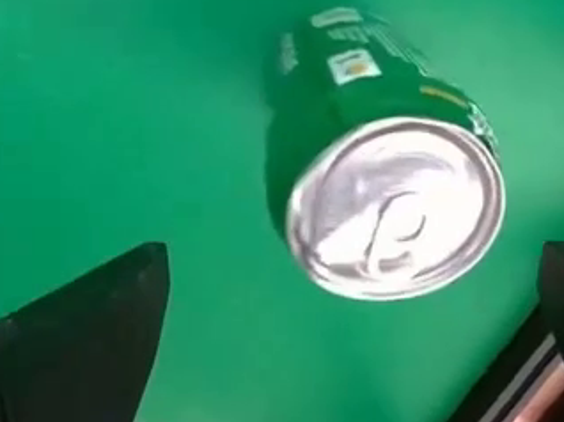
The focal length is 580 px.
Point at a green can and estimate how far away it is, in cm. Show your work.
Position in the image: (382, 176)
Opposite edges: (265, 149), (497, 149)
Apparent size = 497 - 265 = 232 px
Actual size ≈ 6.2 cm
Depth = focal length · actual size / apparent size = 580 · 6.2 / 232 = 15.5 cm
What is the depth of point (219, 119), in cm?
26.3
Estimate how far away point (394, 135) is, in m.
0.14
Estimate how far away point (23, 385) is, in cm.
6.2
